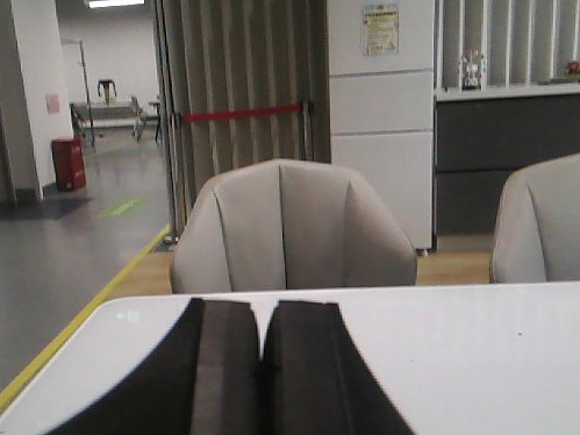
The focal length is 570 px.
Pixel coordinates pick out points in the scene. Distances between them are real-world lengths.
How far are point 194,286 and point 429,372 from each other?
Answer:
21.4in
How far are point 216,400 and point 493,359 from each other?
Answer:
26.8in
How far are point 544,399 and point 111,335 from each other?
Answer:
22.0in
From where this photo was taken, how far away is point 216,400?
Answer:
3.3in
